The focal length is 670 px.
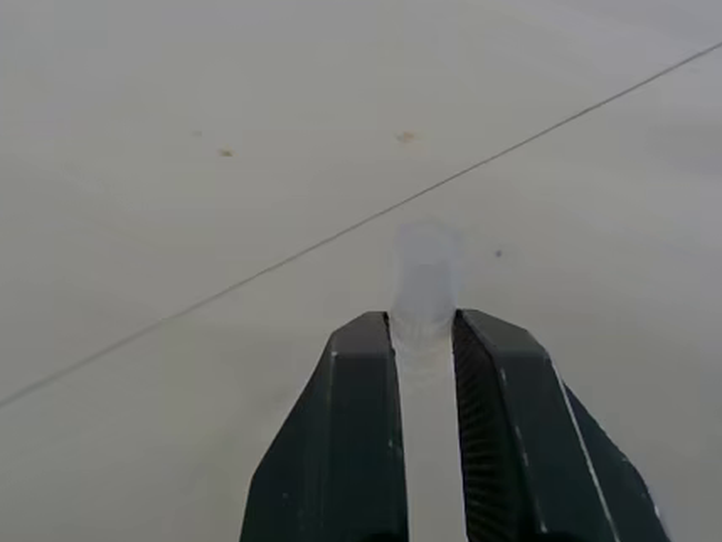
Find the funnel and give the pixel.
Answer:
(423, 280)

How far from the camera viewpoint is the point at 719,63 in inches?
13.23

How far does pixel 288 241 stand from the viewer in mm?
201

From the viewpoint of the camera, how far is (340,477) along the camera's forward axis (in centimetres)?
6.1

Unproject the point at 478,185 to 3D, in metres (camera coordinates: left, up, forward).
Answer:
(-0.041, 0.030, 0.234)

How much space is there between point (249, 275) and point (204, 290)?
0.53 inches

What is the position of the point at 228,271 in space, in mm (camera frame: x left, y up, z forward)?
(37, 0, 189)

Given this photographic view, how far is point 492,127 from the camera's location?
0.265 meters

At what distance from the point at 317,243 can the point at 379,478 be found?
0.143m

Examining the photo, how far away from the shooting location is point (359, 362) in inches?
2.96

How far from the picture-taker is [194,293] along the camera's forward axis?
182mm

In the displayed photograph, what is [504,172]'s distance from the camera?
242 mm

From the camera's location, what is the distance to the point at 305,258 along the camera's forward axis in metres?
0.196

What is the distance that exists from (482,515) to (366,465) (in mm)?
18
